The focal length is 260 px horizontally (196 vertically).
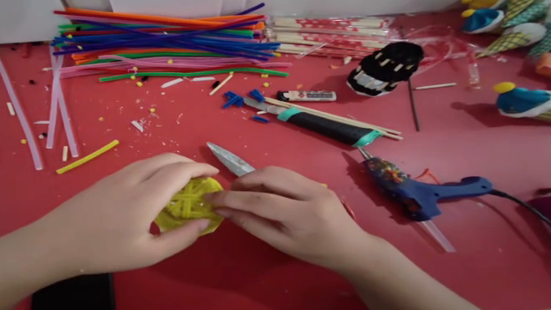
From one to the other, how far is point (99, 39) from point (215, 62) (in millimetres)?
185

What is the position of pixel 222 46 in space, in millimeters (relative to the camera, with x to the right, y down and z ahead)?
(-83, -219, 398)

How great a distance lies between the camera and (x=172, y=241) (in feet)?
0.555

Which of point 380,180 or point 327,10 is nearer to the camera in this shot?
point 380,180

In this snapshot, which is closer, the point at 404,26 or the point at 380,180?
the point at 380,180

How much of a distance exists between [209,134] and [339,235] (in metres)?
0.222

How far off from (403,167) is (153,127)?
33.4 cm

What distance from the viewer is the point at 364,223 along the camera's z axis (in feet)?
1.147

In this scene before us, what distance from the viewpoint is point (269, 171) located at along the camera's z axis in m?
0.213

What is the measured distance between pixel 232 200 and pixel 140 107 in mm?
252

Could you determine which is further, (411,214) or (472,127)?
(472,127)

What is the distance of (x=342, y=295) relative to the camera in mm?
301

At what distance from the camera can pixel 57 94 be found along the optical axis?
0.992ft

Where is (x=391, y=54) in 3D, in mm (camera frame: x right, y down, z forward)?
(133, -169, 404)

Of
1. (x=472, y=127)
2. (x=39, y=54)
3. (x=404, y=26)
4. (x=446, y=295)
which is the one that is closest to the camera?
(x=446, y=295)

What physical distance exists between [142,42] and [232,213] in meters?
0.361

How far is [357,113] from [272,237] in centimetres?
30.0

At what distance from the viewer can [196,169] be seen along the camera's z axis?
7.51 inches

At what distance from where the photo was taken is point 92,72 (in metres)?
0.335

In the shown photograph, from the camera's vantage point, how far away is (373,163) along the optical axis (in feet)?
1.216

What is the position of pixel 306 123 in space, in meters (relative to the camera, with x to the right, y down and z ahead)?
(0.035, -0.057, 0.399)

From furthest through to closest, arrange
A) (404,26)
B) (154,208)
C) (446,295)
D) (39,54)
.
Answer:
(404,26) → (39,54) → (446,295) → (154,208)

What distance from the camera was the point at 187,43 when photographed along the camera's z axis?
380 millimetres
